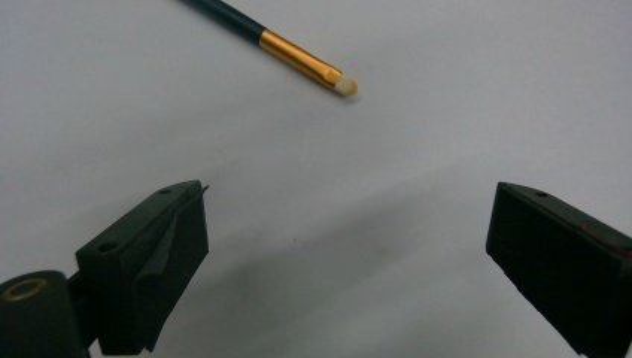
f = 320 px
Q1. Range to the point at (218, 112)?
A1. That's 12.8 cm.

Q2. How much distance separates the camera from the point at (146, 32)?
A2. Approximately 13.1 cm.

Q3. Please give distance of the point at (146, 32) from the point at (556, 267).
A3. Roughly 15.9 cm.

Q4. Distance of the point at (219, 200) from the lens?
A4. It's about 12.1 cm away.

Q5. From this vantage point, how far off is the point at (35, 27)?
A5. Close to 12.7 cm.

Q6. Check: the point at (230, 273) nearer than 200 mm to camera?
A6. yes

